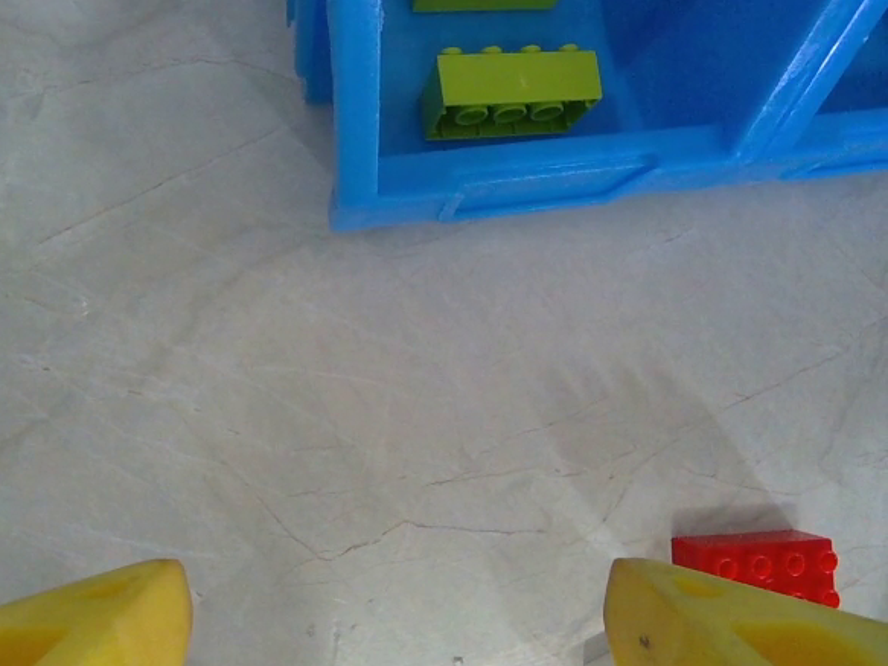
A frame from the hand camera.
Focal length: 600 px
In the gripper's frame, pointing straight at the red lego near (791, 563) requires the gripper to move down.
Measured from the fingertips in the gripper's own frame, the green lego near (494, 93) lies 38 millimetres right, 66 millimetres up and 178 millimetres forward.
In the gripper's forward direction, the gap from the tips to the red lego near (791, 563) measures 118 millimetres.
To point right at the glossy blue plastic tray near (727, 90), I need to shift 118 millimetres right and 68 millimetres up.
